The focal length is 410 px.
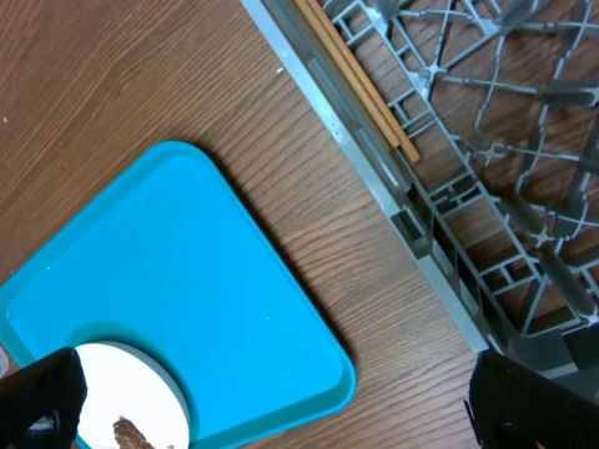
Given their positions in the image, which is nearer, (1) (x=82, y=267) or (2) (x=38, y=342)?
(1) (x=82, y=267)

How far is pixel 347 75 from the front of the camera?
0.29 m

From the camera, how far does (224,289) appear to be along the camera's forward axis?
15.79 inches

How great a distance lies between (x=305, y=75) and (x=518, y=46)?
6.05 inches

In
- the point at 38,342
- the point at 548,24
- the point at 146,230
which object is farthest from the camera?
the point at 38,342

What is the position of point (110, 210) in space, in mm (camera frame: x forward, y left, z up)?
(411, 197, 15)

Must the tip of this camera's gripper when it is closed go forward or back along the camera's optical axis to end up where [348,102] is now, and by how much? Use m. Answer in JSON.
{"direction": "forward", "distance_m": 0.165}

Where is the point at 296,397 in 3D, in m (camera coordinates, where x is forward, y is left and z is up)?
(0.414, 0.004, -0.177)

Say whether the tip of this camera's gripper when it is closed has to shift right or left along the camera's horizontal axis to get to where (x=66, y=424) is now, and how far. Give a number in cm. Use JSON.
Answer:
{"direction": "left", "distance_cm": 4.5}

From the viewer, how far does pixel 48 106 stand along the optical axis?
1.312 feet

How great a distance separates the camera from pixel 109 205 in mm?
405

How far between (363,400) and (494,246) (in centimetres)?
19.5

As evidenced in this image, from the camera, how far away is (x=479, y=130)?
0.29 metres

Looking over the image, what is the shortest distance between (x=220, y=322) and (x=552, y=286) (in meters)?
0.29

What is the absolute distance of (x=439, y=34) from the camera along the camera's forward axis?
28.1cm

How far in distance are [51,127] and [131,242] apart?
14.6cm

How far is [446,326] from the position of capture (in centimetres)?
35.0

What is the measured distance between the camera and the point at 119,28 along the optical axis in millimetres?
353

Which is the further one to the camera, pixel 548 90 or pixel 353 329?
pixel 353 329

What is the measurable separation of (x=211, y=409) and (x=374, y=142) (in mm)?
357

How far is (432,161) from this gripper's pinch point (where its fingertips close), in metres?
0.25

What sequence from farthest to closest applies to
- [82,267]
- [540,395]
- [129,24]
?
[82,267] → [129,24] → [540,395]

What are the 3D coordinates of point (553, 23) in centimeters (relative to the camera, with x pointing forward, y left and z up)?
(25.5, -15.6, 12.4)

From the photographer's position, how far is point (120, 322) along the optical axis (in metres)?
0.46

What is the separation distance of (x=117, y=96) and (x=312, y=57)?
22.1 centimetres

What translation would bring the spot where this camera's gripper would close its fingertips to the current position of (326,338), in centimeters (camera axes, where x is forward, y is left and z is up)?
(29.0, -3.1, -7.3)

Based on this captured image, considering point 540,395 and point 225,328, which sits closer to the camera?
point 540,395
